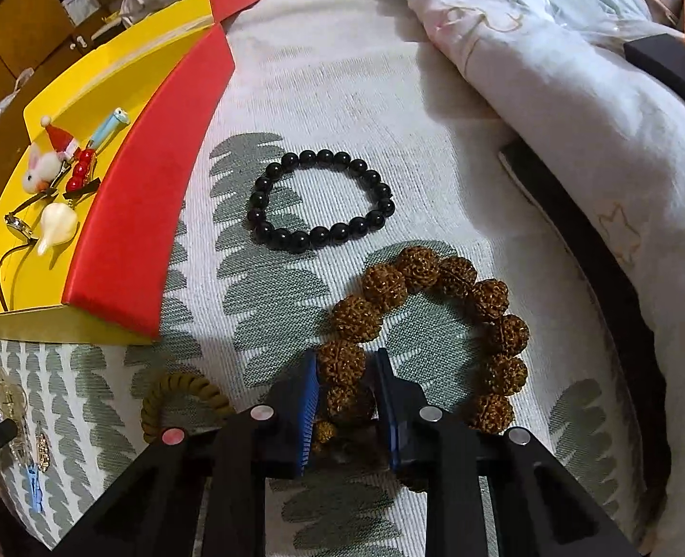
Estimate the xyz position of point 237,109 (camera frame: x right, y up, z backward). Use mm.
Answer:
(-76, 123, -181)

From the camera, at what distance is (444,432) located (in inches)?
2.57

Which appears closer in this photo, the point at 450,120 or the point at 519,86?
the point at 519,86

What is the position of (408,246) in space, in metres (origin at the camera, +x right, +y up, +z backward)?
(0.031, 0.015, -0.135)

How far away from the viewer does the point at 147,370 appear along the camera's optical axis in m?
0.117

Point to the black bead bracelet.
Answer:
[321, 199]

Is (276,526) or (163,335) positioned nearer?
(276,526)

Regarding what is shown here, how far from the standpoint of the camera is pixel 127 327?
9.5 centimetres

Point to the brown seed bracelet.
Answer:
(446, 322)

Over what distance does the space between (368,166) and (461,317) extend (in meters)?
0.093

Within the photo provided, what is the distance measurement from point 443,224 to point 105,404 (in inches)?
8.27

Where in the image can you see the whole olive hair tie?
(182,398)

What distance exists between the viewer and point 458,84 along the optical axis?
6.95 inches

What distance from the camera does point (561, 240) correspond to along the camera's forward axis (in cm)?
14.0

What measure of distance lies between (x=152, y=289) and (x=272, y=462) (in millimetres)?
98

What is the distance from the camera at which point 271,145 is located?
160 millimetres

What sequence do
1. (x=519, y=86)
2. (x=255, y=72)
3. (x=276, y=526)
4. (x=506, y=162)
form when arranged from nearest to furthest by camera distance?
1. (x=276, y=526)
2. (x=519, y=86)
3. (x=506, y=162)
4. (x=255, y=72)

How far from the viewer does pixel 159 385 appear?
11.1 centimetres

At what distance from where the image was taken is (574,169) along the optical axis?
10.7 cm

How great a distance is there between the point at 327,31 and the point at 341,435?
32.7 cm
